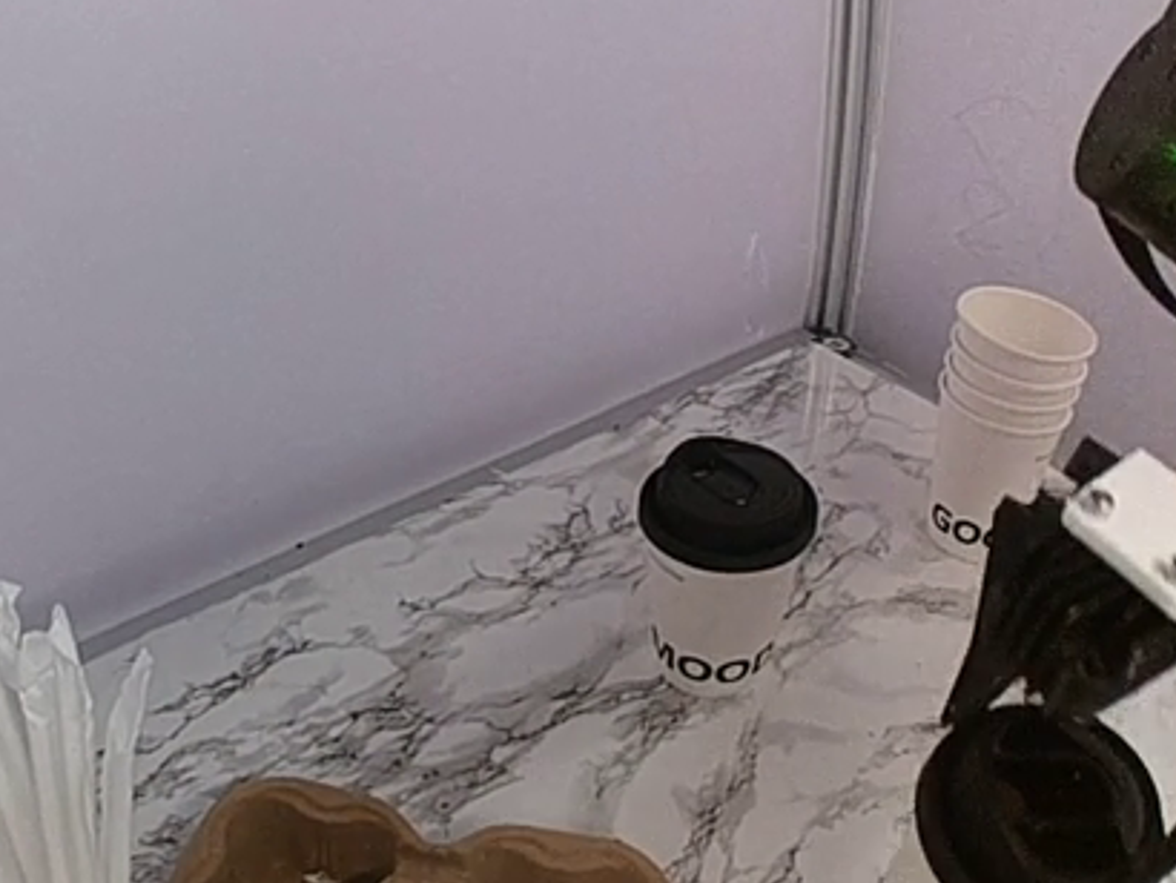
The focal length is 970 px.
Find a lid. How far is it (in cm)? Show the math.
Position in the image: (729, 508)
Edge pixels: (644, 490), (816, 524)
Size in pixels = √((816 - 644)² + (524 - 490)²) = 175 px
Real size ≈ 8.6 cm
Depth = focal length × real size / size in pixels = 970 × 8.6 / 175 = 47.7 cm
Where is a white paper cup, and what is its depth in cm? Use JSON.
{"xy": [985, 465], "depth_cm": 52.4}
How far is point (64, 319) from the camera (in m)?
0.497
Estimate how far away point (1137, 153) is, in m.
0.178
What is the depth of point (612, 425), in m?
0.733
